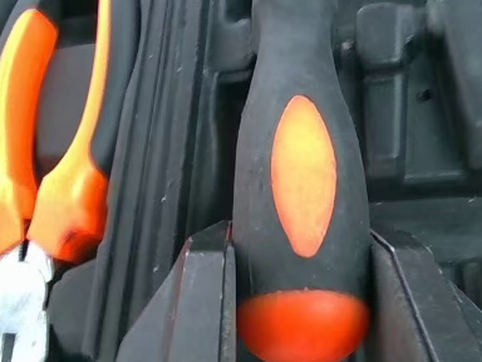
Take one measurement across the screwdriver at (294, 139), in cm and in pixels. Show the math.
True size ≈ 2.2 cm
Edge pixels: (239, 139), (357, 139)
Size in pixels = 357 - 239 = 118 px
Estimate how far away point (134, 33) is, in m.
0.151
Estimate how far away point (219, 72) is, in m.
0.143
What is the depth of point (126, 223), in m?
0.127
